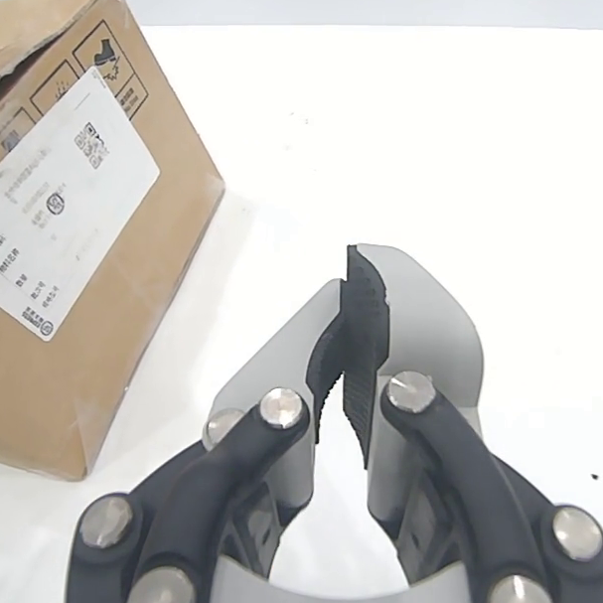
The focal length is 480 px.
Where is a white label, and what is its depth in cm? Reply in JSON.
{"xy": [36, 229], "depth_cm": 23.2}
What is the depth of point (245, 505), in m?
0.073
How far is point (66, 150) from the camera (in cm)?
24.5
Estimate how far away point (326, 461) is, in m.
0.247
